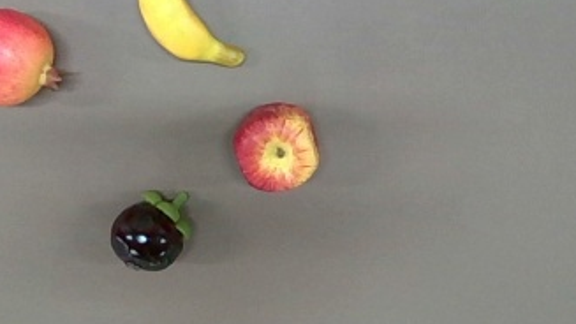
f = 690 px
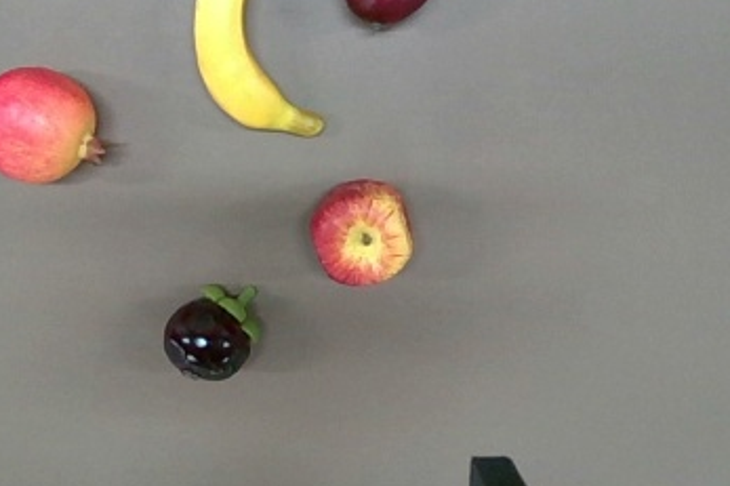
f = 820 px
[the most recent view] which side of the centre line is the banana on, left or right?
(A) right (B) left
B
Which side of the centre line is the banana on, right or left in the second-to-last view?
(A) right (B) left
B
